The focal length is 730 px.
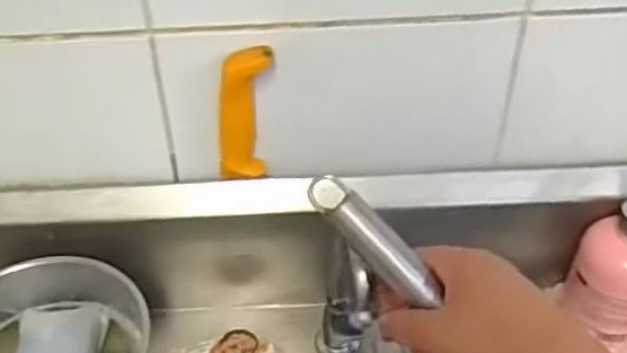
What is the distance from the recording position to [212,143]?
0.684m

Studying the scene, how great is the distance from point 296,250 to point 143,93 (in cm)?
21.9

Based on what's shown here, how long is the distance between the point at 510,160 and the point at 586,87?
0.302 ft

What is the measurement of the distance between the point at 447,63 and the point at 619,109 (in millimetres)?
171

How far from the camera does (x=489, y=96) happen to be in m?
0.663

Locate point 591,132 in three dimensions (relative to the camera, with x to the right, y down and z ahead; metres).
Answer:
(0.254, -0.039, 0.696)

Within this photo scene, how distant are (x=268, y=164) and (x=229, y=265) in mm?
123

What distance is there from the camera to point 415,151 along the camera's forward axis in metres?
0.704

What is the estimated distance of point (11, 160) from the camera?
0.698 m

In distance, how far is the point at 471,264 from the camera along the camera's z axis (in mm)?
416

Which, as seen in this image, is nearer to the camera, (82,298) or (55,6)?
(55,6)

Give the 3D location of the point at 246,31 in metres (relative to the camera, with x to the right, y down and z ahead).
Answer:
(-0.057, -0.120, 0.618)

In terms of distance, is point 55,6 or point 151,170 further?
point 151,170

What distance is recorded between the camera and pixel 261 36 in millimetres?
621

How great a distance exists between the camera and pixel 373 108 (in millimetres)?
679

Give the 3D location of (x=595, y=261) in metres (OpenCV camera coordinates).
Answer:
(0.255, 0.078, 0.677)

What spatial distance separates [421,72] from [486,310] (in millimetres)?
310

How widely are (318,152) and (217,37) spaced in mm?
149

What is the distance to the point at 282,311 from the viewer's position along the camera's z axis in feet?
2.477

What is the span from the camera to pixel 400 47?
645 millimetres
